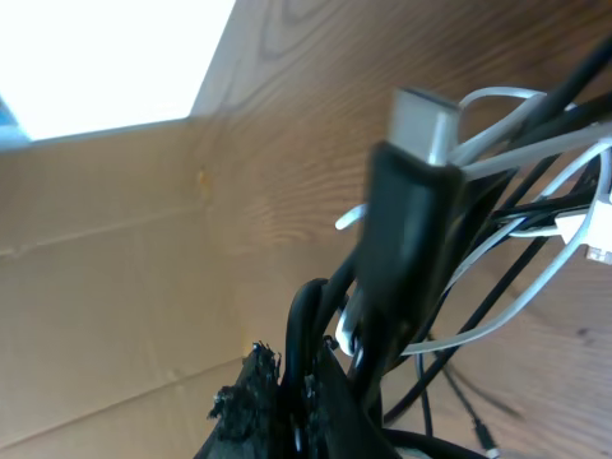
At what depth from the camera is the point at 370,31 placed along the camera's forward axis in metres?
0.344

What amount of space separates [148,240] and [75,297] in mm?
197

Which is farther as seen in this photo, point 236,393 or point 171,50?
point 171,50

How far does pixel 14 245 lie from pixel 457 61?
915 millimetres

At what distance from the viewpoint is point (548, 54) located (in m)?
0.226

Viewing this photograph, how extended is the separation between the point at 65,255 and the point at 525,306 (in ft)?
2.918

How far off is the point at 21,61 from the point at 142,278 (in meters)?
0.500

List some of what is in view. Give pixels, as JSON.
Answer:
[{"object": "white cable", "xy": [611, 228]}, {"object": "black plug", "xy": [416, 218]}]

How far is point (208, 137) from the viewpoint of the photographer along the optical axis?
862 mm

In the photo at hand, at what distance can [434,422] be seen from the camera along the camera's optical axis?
15.73 inches

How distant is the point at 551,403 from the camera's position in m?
0.281

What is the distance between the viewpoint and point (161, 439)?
3.004 ft

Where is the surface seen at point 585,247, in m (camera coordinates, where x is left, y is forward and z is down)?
(-0.153, 0.236, 0.010)

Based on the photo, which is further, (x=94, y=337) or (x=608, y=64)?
(x=94, y=337)

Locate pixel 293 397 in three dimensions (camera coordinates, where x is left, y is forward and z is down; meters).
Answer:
(0.002, 0.073, 0.030)

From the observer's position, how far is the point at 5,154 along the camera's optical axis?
2.741ft

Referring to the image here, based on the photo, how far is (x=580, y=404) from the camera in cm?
26.2
